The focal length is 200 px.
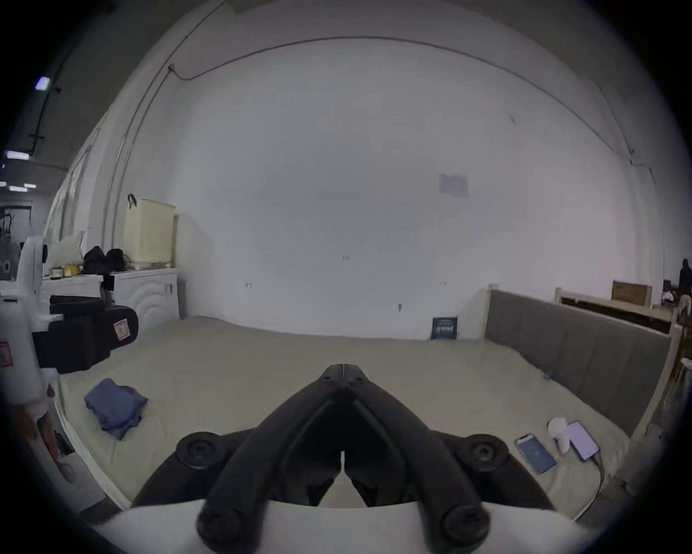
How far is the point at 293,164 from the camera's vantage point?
1.184 m

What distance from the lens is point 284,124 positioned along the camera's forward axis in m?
1.163

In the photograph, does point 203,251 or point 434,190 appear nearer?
point 434,190

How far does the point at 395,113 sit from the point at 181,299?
7.069 ft

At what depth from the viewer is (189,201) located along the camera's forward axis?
49.26 inches

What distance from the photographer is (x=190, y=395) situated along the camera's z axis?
443 millimetres

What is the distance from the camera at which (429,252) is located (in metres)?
1.174

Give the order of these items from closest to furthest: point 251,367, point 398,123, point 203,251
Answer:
point 251,367 < point 398,123 < point 203,251

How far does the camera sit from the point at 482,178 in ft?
3.649

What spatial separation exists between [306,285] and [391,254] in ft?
1.775

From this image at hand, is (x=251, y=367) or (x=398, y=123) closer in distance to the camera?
(x=251, y=367)

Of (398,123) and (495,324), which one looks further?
(398,123)

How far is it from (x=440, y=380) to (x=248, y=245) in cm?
129.9

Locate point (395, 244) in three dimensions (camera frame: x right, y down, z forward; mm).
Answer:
(291, -194, 1184)

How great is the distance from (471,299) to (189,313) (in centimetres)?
207.4

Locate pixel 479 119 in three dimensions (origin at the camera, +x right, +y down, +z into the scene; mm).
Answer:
(1061, -1254, 1067)

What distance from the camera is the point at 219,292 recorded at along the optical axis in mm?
1274

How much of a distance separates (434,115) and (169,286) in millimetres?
2257

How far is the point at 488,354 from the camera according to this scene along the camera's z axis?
822 mm

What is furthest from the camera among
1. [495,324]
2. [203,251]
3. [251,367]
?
[203,251]

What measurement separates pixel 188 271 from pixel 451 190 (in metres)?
1.984

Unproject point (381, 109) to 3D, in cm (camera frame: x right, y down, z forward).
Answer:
(25.0, -118.2, 111.8)

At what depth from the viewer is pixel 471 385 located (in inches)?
23.39
